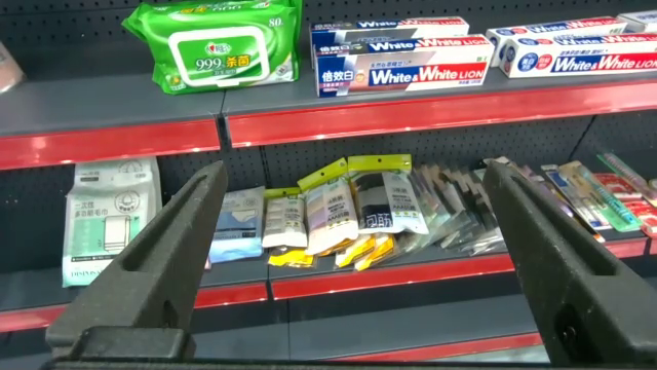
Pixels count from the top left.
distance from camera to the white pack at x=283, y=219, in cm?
Somewhere near 77.4 cm.

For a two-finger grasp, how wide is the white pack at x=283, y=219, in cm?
About 8.6 cm.

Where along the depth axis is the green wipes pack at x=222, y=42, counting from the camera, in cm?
Around 42.0 cm.

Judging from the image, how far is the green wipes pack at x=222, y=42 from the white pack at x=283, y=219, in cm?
Close to 43.7 cm.

